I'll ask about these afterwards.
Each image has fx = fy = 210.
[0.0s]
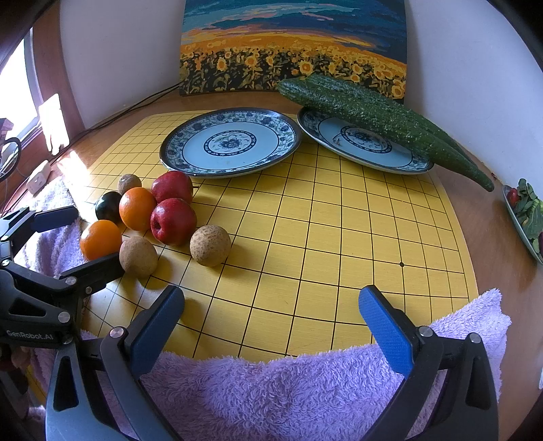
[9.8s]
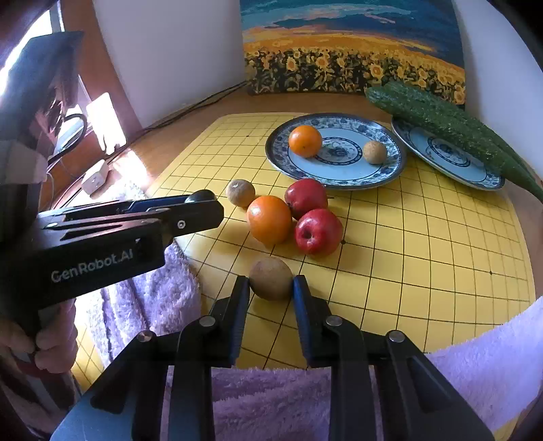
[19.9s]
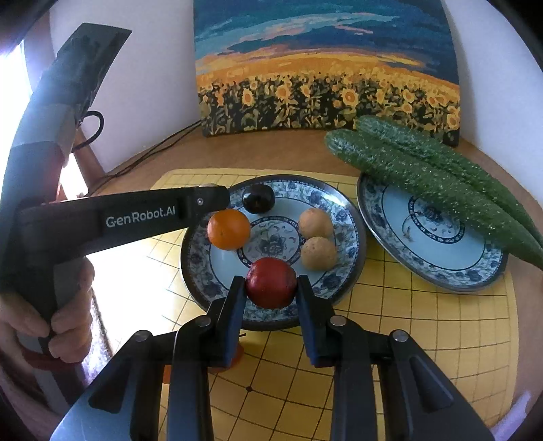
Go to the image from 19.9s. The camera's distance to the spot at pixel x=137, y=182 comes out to 310 millimetres.
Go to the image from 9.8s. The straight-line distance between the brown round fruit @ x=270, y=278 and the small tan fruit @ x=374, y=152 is 149 millimetres.
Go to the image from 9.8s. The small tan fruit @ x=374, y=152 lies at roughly 169 millimetres from the camera.
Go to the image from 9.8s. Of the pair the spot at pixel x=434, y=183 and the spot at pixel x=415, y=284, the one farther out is the spot at pixel x=434, y=183.
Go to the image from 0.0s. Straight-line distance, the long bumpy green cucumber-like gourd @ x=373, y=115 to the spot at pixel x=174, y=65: 496 millimetres.
